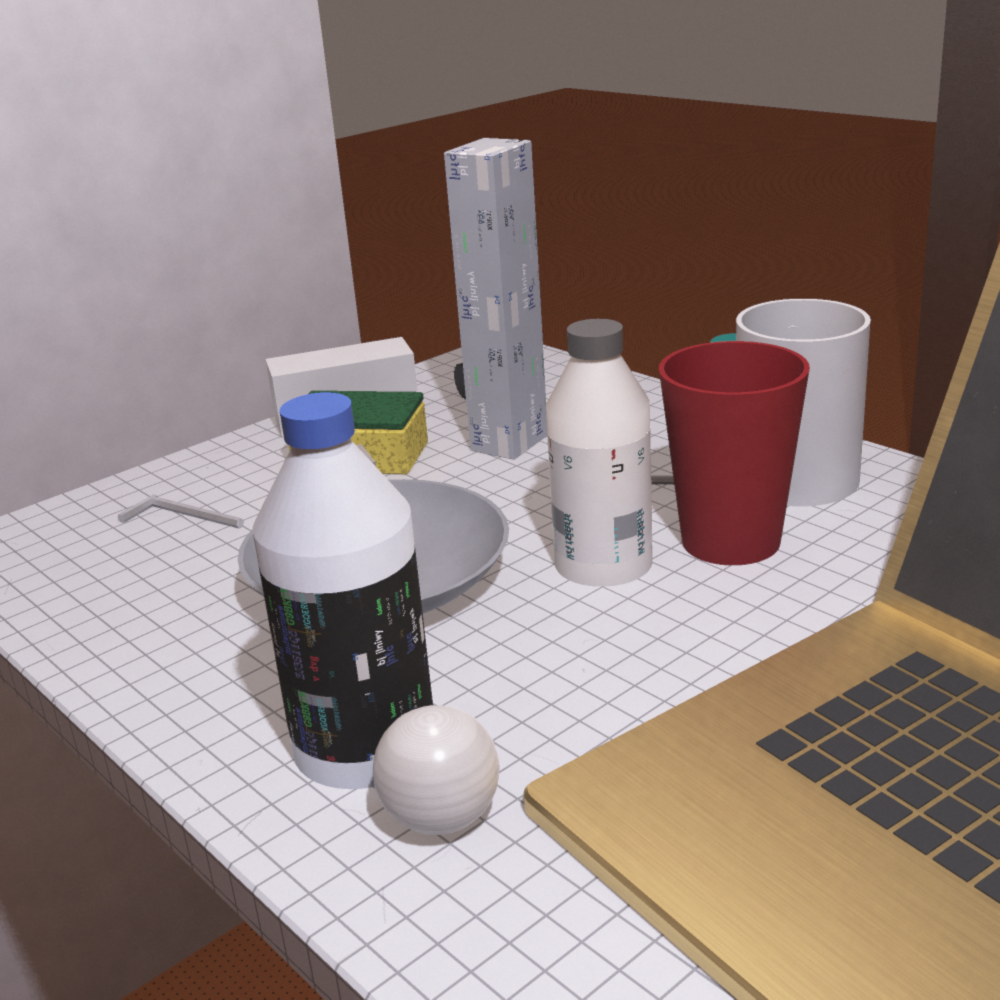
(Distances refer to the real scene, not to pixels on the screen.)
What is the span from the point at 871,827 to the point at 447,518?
341mm

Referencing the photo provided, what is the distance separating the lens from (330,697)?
0.549 m

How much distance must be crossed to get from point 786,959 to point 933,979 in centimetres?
5.0

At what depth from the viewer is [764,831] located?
1.676ft

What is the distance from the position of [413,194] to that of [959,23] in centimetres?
294.6

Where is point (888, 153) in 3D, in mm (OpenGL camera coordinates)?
(1492, 1330, -4800)

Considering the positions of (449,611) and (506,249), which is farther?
(506,249)

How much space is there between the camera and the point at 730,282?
3497 millimetres

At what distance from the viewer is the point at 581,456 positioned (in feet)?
2.235

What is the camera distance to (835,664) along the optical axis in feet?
2.006

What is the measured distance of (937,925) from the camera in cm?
46.0

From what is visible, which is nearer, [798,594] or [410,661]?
[410,661]

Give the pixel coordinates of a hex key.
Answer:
(181, 510)

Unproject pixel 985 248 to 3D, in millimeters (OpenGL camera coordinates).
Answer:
(828, 429, -2133)

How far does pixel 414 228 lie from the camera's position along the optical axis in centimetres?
428.5

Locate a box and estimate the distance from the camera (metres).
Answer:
(498, 293), 0.825 metres

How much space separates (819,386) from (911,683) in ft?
0.725

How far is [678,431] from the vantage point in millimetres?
699

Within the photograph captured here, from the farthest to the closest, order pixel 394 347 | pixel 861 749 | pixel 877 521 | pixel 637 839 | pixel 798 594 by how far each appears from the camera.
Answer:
pixel 394 347
pixel 877 521
pixel 798 594
pixel 861 749
pixel 637 839
